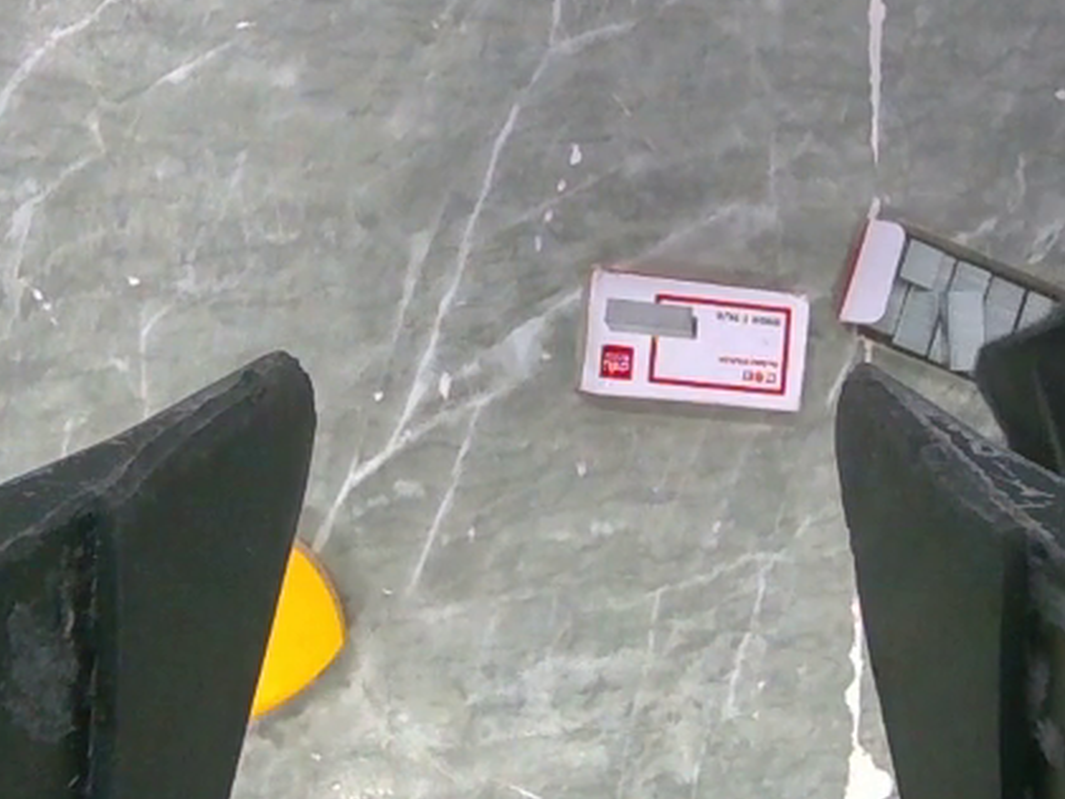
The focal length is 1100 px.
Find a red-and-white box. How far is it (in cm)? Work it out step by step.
Pixel: (688, 343)
Edges: (588, 331), (805, 351)
Apparent size = sqrt((805 - 588)**2 + (351 - 331)**2) = 218 px
Physical size ~ 6.8 cm
Distance from the camera = focal length * physical size / apparent size = 1100 * 6.8 / 218 = 34.3 cm
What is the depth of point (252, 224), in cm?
33.0
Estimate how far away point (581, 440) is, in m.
0.34
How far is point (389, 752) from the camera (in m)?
0.32
